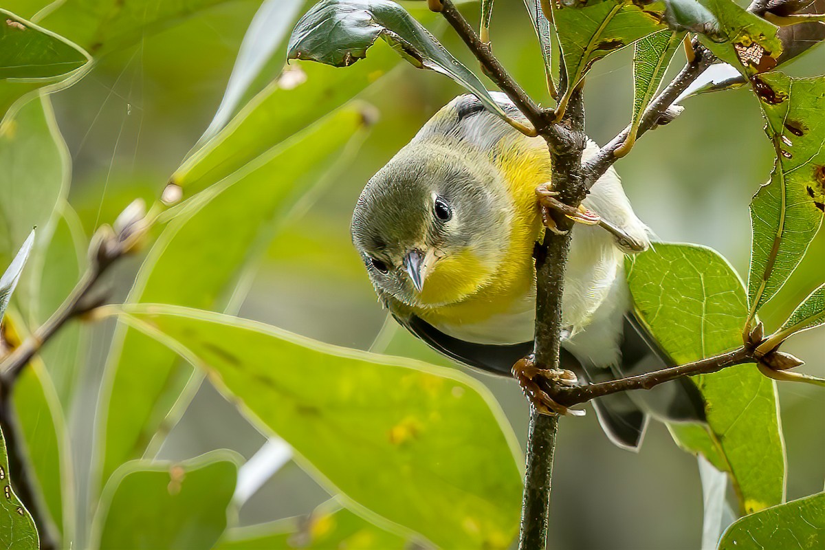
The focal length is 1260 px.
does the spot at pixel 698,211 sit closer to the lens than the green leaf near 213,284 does Nope.
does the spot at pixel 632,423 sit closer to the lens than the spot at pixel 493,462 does Nope.
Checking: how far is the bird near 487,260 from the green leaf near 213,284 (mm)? 49 millimeters.
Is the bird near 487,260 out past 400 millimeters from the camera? Nope.
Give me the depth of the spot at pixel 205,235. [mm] 211 millimeters.
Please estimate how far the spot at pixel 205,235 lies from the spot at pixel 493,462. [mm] 63 millimeters.
